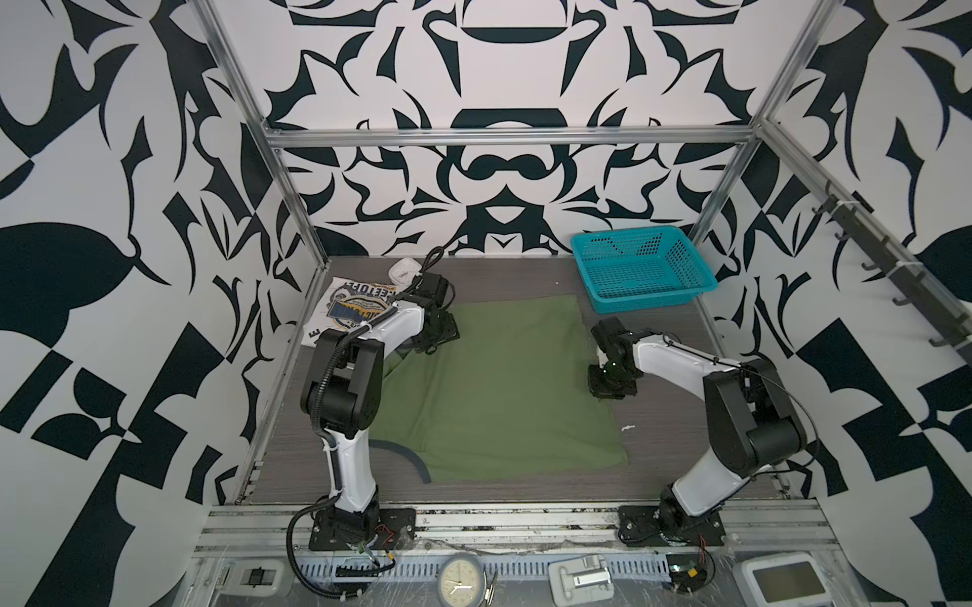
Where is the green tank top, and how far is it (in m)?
(518, 391), 0.945 m
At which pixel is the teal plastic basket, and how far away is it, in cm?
(652, 266), 121.7 cm
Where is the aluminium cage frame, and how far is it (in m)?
(279, 139), 0.953 m
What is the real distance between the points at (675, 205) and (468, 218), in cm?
61.7
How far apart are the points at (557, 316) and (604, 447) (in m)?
0.365
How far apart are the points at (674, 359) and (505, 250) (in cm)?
75.1
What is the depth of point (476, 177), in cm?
106.9
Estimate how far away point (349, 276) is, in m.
1.144
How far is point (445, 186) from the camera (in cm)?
108.8
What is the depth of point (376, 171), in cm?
104.9
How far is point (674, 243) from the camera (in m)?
1.181
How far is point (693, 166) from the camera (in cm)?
103.6
